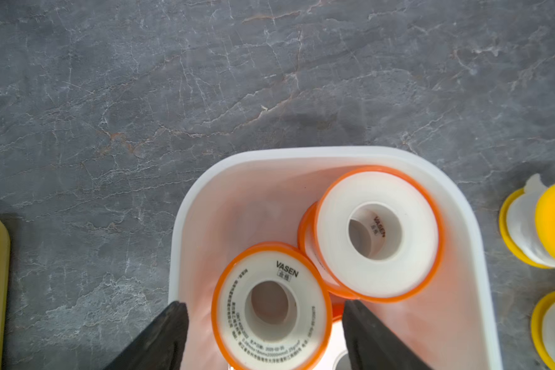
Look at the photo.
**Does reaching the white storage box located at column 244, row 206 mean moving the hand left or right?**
left

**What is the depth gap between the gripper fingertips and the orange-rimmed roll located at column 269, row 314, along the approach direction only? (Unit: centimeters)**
2 cm

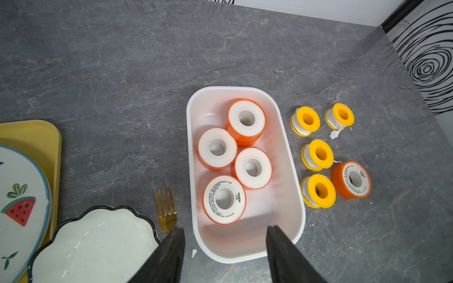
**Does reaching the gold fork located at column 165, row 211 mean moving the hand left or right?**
left

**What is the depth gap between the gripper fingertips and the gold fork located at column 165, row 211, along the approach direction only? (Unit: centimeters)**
12 cm

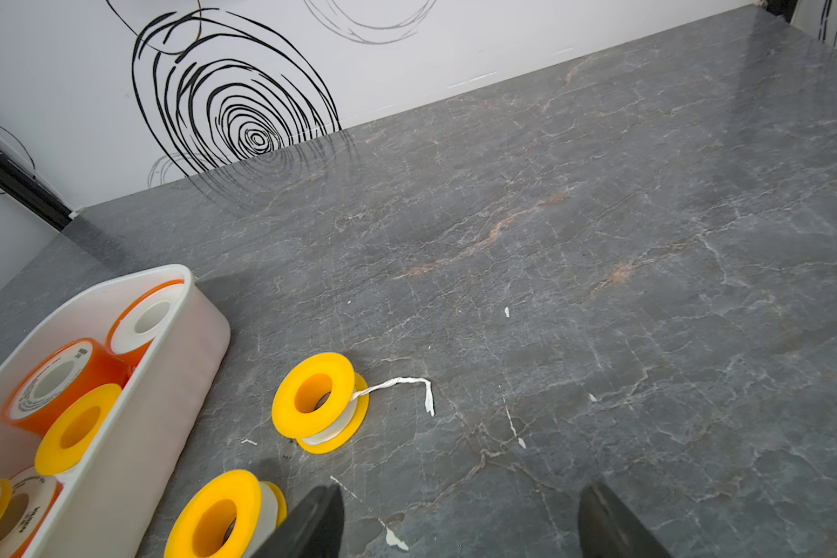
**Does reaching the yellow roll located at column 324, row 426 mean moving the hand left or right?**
left

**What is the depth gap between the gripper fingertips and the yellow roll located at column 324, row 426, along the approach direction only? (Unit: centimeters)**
10 cm

